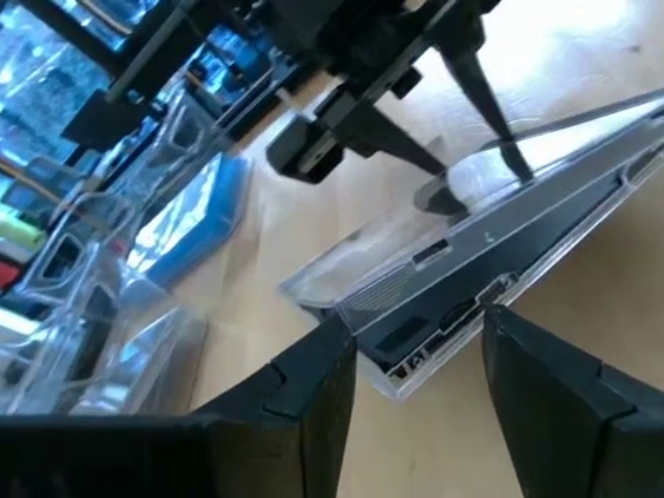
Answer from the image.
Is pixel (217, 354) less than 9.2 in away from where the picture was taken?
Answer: No
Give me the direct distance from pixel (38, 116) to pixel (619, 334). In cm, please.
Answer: 382.9
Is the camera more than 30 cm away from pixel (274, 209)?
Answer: Yes
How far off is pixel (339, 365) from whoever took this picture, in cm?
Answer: 7.6
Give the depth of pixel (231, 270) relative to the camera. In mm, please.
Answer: 421
